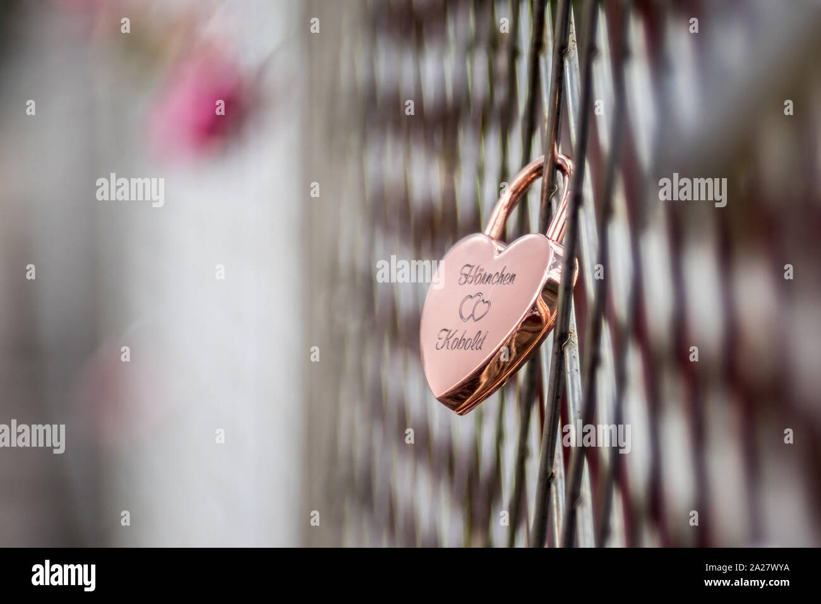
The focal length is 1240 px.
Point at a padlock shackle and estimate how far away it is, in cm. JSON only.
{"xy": [520, 191], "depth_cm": 29.3}
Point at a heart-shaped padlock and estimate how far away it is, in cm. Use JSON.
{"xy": [493, 302], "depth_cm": 27.5}
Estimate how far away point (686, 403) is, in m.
0.314
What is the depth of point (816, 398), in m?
0.281
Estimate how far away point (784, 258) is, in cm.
28.7
